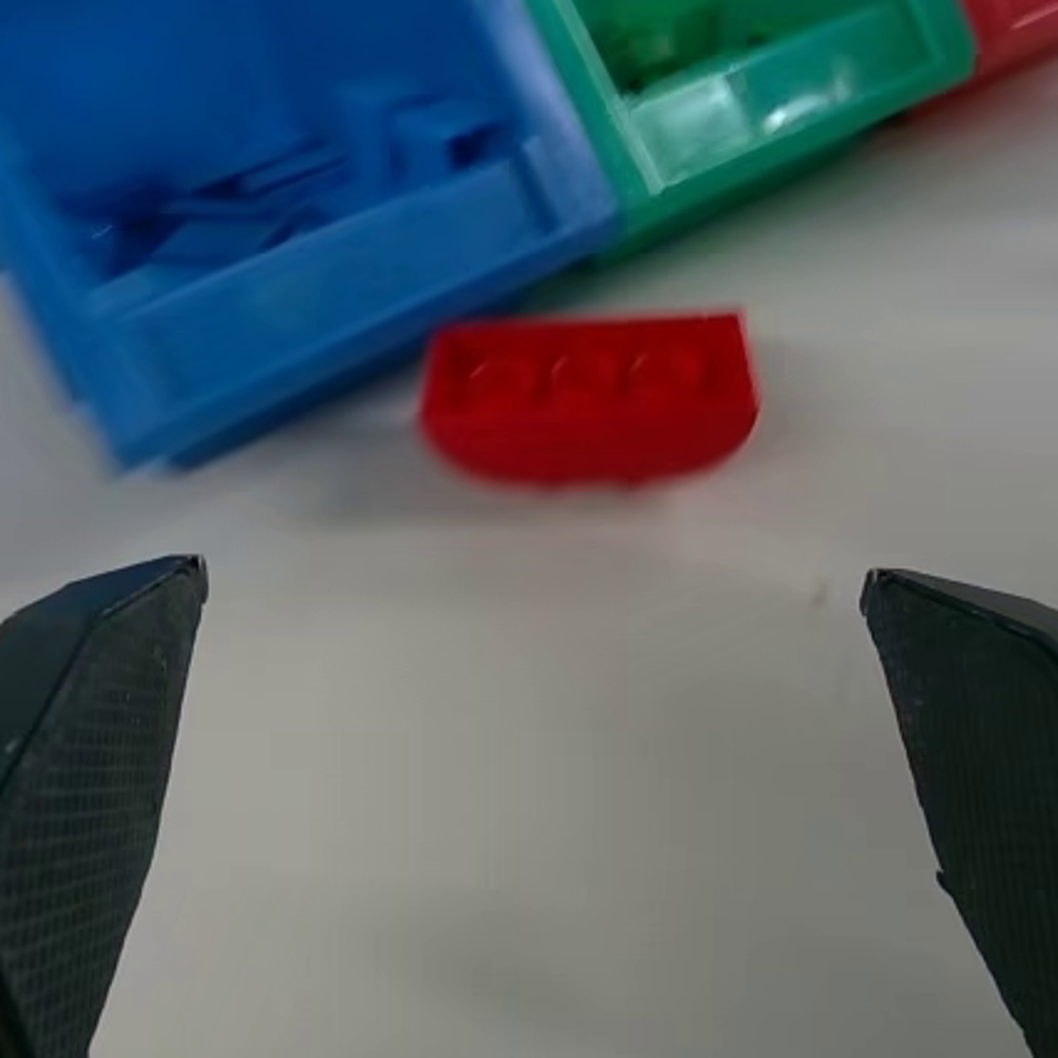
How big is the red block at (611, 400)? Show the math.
Actual span ≈ 6.2 cm
Opposite edges: (422, 406), (758, 396)
Span in pixels = √((758 - 422)² + (406 - 396)²) = 336 px
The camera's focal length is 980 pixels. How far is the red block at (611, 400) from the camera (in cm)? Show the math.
Depth = focal length · actual span / span in pixels = 980 · 6.2 / 336 = 18.1 cm
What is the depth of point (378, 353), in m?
0.201
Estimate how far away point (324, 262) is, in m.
0.194
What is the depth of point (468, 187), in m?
0.204
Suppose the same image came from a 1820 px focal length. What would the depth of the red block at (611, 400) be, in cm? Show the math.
Depth = focal length · actual span / span in pixels = 1820 · 6.2 / 336 = 33.6 cm
